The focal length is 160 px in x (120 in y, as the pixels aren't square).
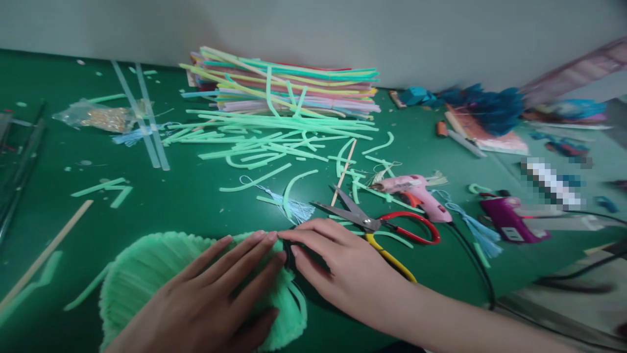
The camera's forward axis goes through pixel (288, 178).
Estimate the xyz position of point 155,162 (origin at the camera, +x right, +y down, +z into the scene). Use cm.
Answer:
(-17.7, -2.8, 20.8)

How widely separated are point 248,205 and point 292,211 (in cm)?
6.1

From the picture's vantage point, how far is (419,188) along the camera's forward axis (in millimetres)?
262

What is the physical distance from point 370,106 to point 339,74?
0.096 m

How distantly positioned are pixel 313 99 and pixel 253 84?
11.0 centimetres

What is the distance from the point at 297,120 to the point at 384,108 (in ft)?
0.878

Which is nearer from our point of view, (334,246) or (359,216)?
(334,246)

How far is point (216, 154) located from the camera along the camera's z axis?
232 mm

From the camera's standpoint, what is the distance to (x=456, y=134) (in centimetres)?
40.0

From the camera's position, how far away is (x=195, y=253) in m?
0.171

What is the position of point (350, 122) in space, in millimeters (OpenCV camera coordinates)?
(123, -148, 313)

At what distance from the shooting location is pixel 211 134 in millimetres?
246

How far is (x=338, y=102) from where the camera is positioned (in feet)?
0.981

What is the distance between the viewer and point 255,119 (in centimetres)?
25.6

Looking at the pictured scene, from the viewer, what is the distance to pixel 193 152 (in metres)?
0.228

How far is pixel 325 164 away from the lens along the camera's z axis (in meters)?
0.270

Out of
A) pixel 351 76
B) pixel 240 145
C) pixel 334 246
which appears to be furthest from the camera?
pixel 351 76

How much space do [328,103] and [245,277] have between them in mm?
367

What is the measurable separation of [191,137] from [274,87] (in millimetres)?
177

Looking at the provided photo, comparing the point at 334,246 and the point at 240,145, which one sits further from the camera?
the point at 240,145

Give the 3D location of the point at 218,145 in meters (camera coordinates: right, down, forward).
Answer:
(-0.108, -0.068, 0.241)

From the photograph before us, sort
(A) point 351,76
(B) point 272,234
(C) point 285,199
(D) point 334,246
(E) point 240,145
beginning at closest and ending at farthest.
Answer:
(D) point 334,246 < (B) point 272,234 < (C) point 285,199 < (E) point 240,145 < (A) point 351,76
